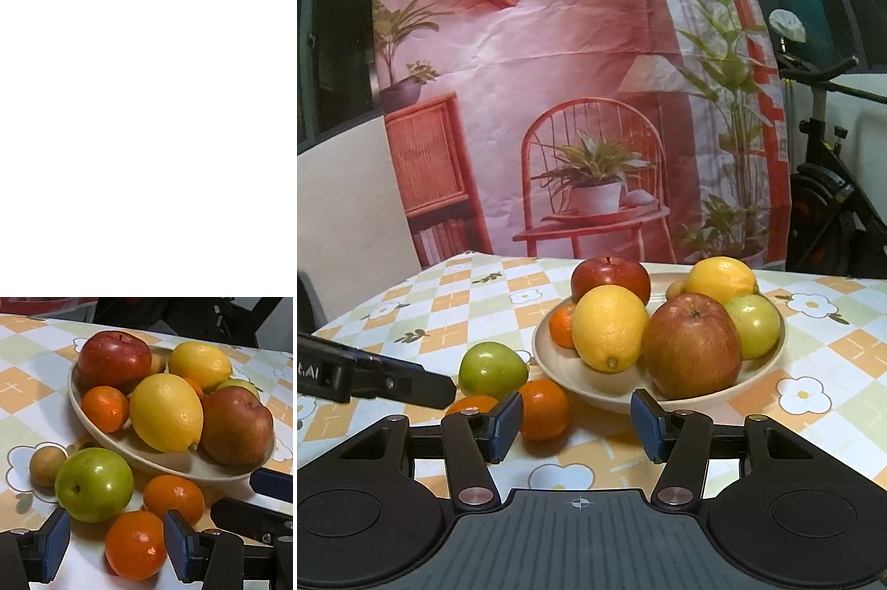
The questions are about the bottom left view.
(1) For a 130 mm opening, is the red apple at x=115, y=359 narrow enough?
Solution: Yep
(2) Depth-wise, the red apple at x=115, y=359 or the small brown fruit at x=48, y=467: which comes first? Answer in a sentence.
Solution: Between the small brown fruit at x=48, y=467 and the red apple at x=115, y=359, the nearer to the camera turns out to be the small brown fruit.
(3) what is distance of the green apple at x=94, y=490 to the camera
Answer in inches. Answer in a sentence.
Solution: The camera sees the green apple at x=94, y=490 at a depth of 7.3 in.
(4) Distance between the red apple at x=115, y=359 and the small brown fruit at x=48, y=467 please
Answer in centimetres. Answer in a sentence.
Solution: A straight line from the red apple at x=115, y=359 to the small brown fruit at x=48, y=467 would be 10.8 cm long.
